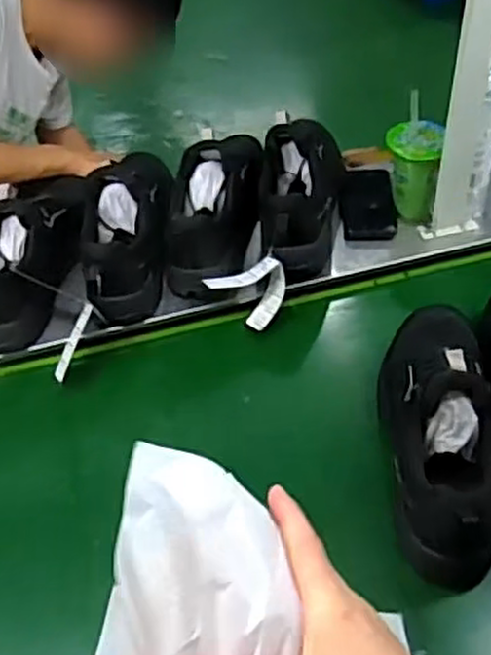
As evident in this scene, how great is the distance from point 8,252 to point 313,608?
2.482 ft

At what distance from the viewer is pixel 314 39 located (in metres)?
2.758

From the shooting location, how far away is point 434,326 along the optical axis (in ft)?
2.989

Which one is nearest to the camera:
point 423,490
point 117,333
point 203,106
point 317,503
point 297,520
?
point 297,520

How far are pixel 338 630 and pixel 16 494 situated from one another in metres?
0.569

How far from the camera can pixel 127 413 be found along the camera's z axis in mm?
910

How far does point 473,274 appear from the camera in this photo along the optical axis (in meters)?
1.097

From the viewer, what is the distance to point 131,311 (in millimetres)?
1030

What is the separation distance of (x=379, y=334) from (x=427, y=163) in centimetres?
25.8

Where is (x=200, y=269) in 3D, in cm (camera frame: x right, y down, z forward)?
(-6.2, -8.0, 102.2)

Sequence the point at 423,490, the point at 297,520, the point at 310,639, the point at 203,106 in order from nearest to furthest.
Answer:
1. the point at 310,639
2. the point at 297,520
3. the point at 423,490
4. the point at 203,106

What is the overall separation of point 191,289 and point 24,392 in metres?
0.257

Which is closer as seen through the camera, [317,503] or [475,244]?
[317,503]

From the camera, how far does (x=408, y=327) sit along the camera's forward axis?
91.5cm

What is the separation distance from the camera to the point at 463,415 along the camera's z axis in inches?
30.02

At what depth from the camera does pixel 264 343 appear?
3.333 ft

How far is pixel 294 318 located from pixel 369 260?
14.5 centimetres

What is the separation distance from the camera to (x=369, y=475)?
33.81 inches

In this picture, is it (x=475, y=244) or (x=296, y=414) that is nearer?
(x=296, y=414)

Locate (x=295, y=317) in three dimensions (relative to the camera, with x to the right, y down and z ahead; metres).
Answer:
(0.071, -0.015, 1.050)

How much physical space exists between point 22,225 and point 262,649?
2.438 feet

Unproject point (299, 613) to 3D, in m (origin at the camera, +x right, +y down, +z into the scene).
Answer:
(0.028, 0.147, 0.387)

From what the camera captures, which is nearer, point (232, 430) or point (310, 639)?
point (310, 639)
